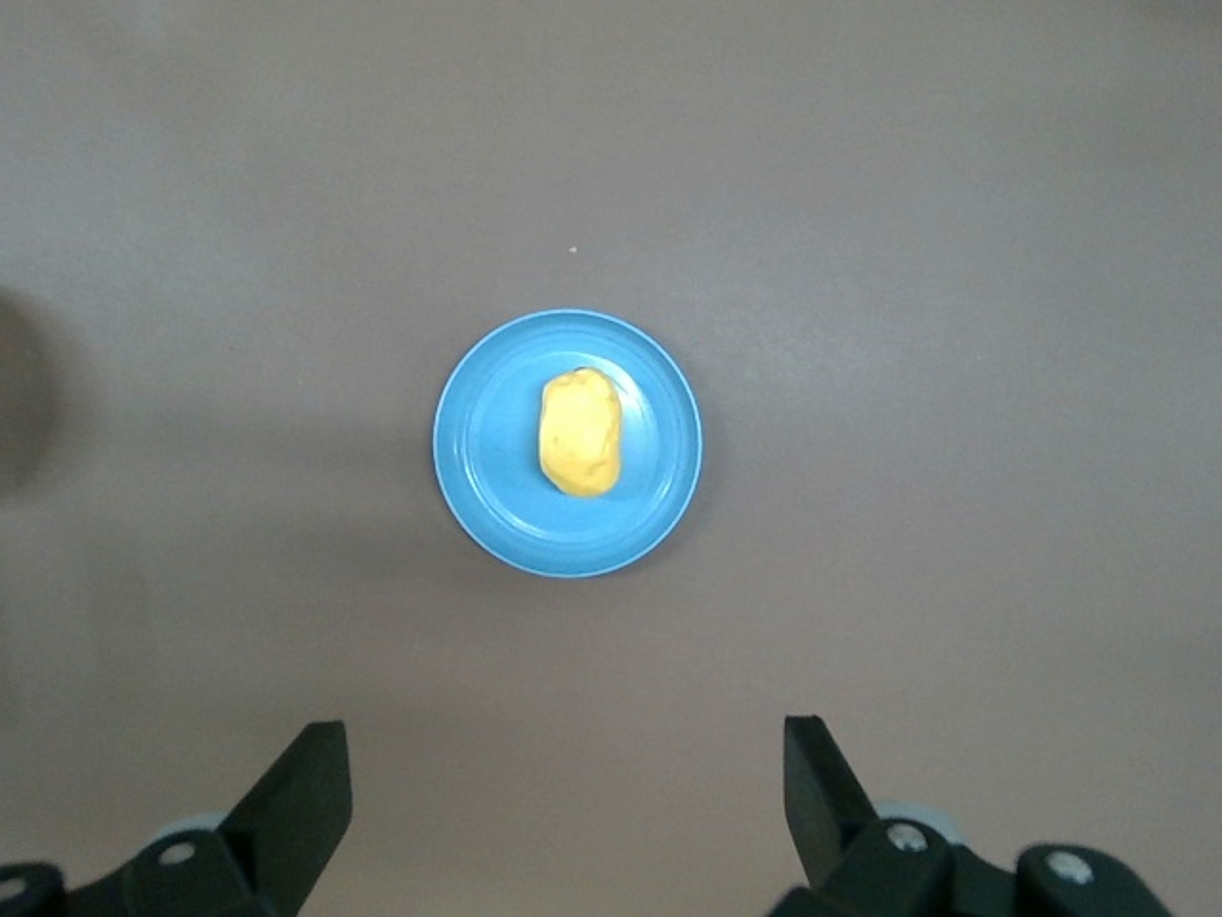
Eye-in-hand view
(1) Camera directions only: what left/right, up/down and forward/back move takes the potato at x=577, y=432 to the light-blue plate at x=487, y=516? Answer in cm.
Solution: Left: 7.0 cm, then down: 6.1 cm, then forward: 4.6 cm
(2) Can you tell me if the potato is too wide for a gripper that opens to 3 cm?
Solution: Yes
